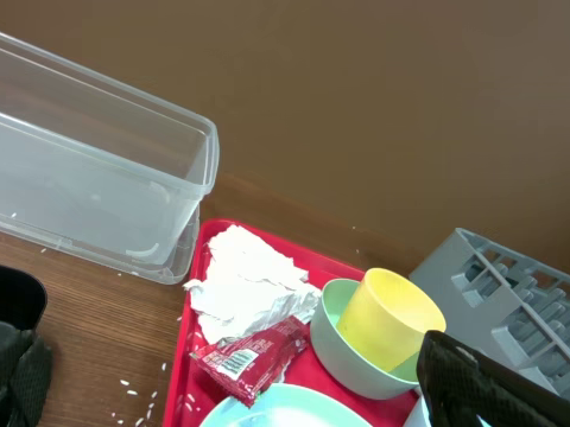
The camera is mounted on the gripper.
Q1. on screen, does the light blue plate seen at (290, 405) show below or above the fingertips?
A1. In the picture, the light blue plate seen at (290, 405) is below the fingertips.

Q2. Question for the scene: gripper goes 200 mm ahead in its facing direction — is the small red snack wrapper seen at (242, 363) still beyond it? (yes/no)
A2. no

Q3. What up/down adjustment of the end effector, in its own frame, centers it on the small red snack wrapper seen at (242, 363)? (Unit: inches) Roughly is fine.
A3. The TCP, moving up or down in the tool frame to center on the small red snack wrapper seen at (242, 363), needs to go 6 in down.

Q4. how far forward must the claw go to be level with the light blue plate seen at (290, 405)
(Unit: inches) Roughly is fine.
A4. About 5 in along the axis.

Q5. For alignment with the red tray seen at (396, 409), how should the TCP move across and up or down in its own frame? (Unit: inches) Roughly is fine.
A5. To line the gripper up with the red tray seen at (396, 409) in its own frame, it should move 6 in to the right and 9 in down.

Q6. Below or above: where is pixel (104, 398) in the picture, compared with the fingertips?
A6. In the picture, pixel (104, 398) is below the fingertips.

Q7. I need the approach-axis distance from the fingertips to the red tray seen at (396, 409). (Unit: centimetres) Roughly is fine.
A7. About 16 cm along the axis.

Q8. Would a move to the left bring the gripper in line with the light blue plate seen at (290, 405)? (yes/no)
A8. no

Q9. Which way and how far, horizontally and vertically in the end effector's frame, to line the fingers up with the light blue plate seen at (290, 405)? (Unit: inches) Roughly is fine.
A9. In the gripper's frame, pointing the fingers straight at the light blue plate seen at (290, 405) calls for a shift of 2 in to the right and 7 in down.

